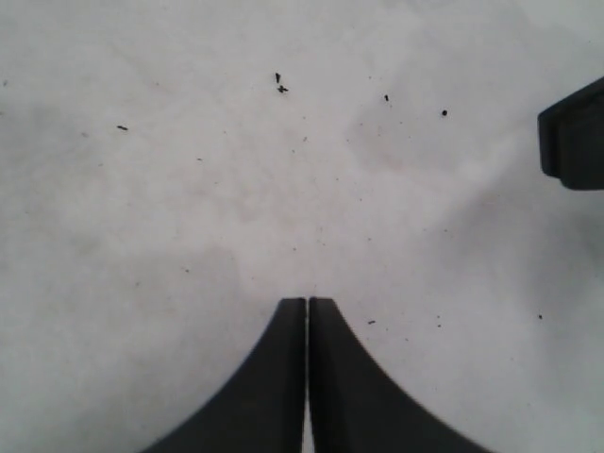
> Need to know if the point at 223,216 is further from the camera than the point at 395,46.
No
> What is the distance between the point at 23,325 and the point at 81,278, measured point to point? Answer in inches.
0.8
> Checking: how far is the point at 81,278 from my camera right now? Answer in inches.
5.9
